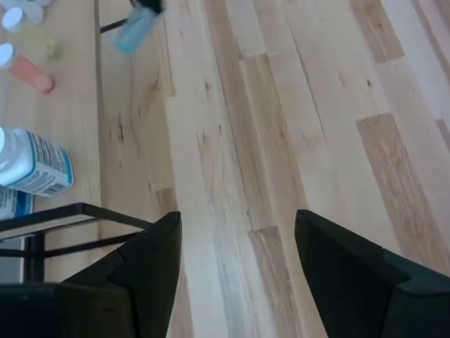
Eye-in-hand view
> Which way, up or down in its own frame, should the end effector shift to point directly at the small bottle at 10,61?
up
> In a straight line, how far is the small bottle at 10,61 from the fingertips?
roughly 12.7 in
